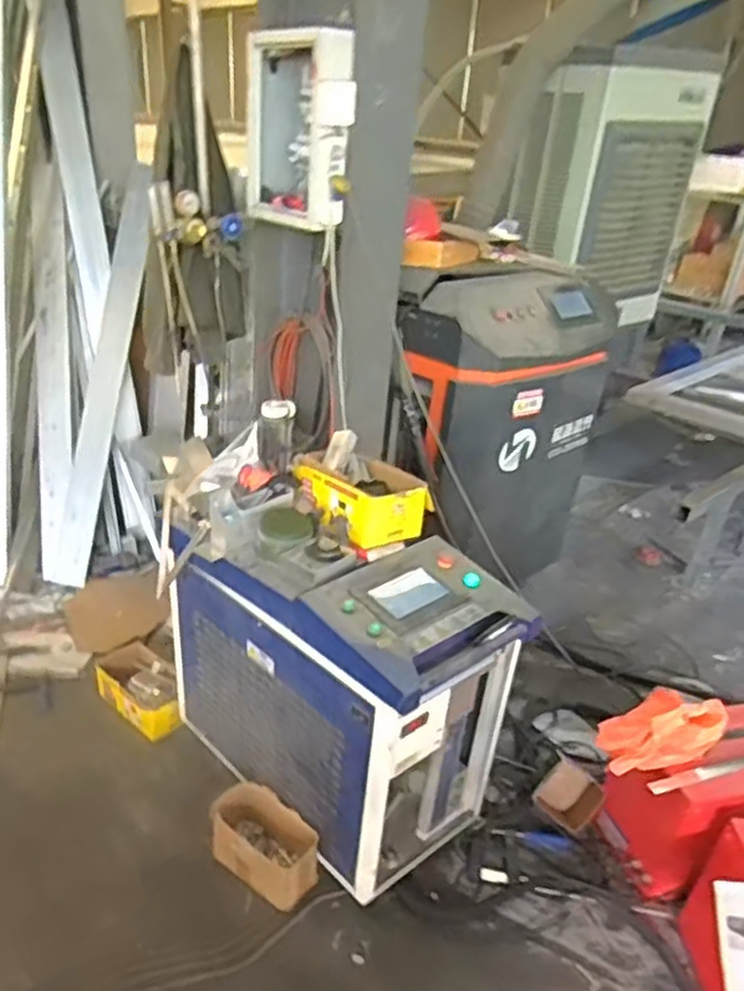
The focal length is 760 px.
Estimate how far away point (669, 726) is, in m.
1.58
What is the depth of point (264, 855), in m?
1.67
